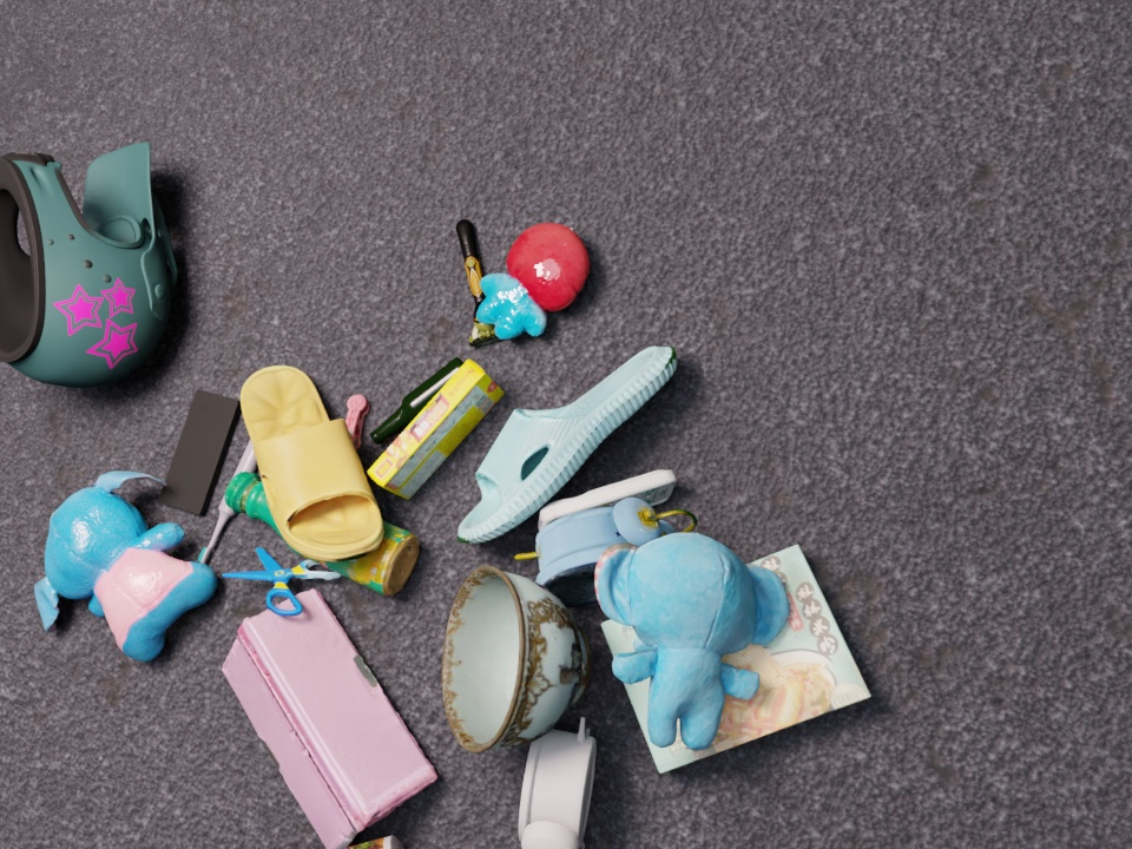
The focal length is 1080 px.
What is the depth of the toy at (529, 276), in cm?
109.9
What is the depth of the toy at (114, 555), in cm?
115.9
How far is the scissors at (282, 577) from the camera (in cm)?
111.4
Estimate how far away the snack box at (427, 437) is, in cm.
108.8
